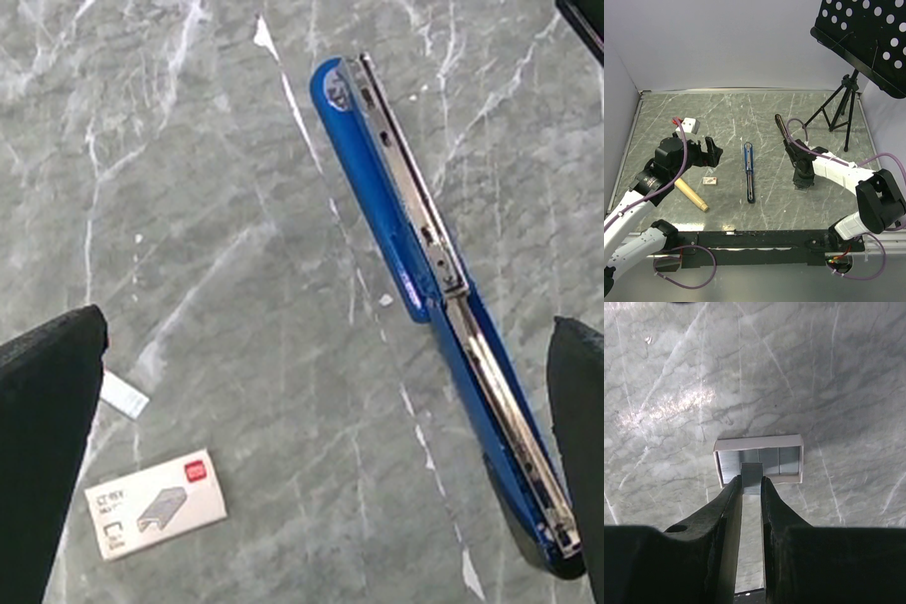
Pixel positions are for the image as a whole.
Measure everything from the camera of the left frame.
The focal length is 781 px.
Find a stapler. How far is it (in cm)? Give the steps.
Location: (408, 225)
Edges: (331, 61), (571, 576)
Span in the image = sqrt((571 - 331)**2 + (576 - 61)**2) = 568 px
Physical span ~ 28.5 cm
Depth = focal length * physical span / span in the image = 781 * 28.5 / 568 = 39.2 cm
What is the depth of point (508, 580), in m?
0.376
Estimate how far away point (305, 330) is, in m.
0.389
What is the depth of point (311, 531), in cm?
36.0
